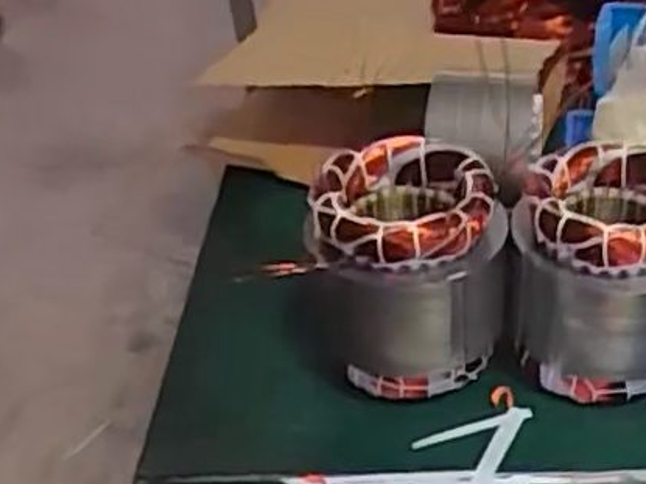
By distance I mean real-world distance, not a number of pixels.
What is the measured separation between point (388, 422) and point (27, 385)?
154.7 cm

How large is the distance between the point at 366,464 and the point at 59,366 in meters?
1.523

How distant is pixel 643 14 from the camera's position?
1100 millimetres

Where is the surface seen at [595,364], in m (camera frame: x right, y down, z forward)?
(0.210, 0.094, 0.741)

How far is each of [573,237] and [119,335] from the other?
1576 mm

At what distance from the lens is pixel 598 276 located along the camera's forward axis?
69.6cm

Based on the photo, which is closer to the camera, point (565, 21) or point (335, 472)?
point (335, 472)

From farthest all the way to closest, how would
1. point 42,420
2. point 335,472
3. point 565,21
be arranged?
point 42,420 → point 565,21 → point 335,472

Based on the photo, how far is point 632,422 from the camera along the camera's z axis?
29.54 inches

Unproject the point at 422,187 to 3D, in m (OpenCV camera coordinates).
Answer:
(0.080, -0.043, 0.798)

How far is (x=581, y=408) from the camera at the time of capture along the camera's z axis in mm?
768

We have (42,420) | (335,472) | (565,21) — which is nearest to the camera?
(335,472)

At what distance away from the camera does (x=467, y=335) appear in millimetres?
778

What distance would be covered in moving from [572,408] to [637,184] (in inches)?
7.33

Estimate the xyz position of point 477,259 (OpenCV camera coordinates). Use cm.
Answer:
(11.4, 1.2, 73.2)

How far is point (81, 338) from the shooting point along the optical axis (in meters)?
2.228

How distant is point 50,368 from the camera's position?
2.193 m

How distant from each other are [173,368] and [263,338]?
0.252 ft

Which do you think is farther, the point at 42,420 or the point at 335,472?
the point at 42,420

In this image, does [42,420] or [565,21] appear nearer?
[565,21]

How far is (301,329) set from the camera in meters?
0.850

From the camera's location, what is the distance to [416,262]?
0.719 meters

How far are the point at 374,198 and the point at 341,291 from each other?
0.294ft
